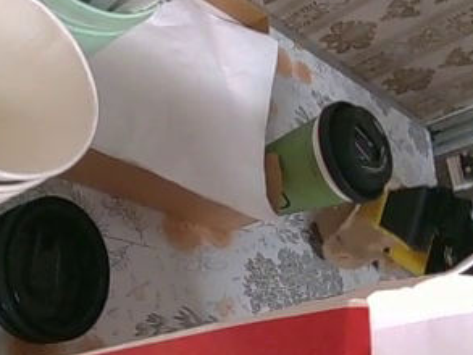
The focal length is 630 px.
Q1. Is the green cup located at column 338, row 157 narrow enough to fit between gripper fingers that open to 7 cm? (Y/N)
A1. N.

Q2. Tell me whether the round black plastic lid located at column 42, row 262 is left or right of the green cup in the image.
A2. Left.

Q3. with the green cup as reference, is the round black plastic lid up or down in the image
A3. Down.

